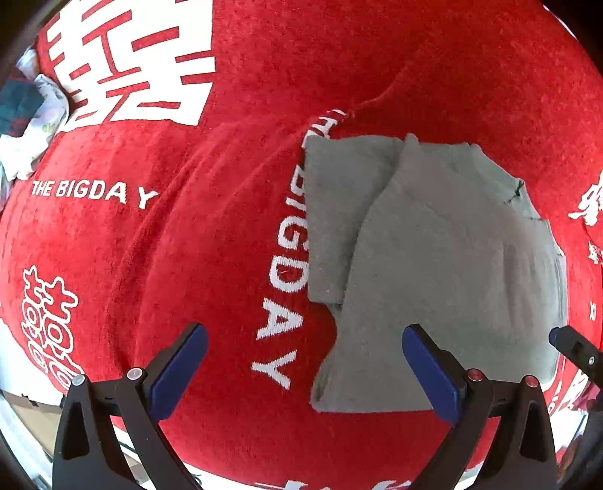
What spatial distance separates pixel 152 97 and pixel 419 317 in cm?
49.1

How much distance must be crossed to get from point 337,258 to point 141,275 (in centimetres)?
21.4

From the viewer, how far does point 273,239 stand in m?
0.226

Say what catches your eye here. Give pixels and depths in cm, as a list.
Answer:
- red cloth (188, 245): 22.6 cm

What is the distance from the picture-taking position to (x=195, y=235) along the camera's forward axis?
228mm

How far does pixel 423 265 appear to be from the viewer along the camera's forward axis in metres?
0.218

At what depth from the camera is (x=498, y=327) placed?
20.8 cm

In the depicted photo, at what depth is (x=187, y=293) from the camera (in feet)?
0.717

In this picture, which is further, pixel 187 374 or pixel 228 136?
pixel 228 136

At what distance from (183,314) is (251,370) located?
9.1cm

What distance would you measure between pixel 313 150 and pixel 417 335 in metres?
0.211

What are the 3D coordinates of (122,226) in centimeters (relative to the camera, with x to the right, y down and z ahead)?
(-21.9, -3.7, 21.9)

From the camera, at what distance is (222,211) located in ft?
0.764

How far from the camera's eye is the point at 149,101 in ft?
0.833

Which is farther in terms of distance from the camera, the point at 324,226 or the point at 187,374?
the point at 324,226

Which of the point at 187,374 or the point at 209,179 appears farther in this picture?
the point at 209,179

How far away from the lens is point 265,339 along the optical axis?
212 mm

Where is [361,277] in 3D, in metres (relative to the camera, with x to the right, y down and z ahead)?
(0.054, 0.018, 0.211)
